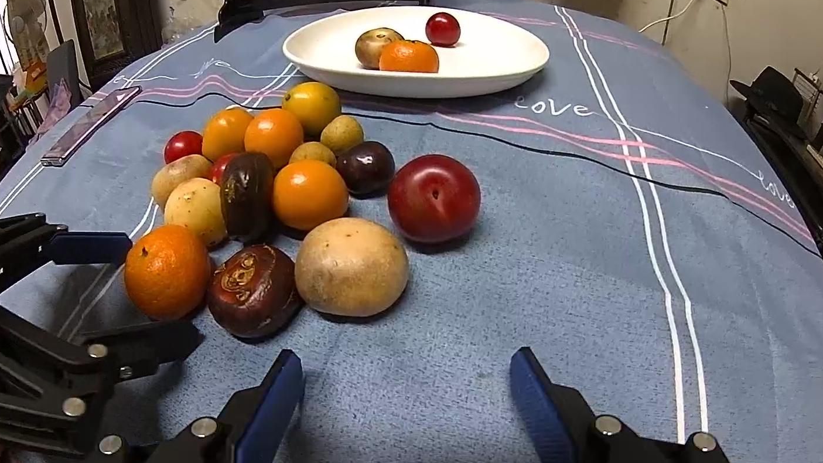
Q1. Which side of the frame should the arm head for if it wants to avoid the tan calyx: right or left?
A1. Right.

Q2. Which direction, right or left, would you tug the tan calyx to get it farther from the middle of the image?
A2. Left.

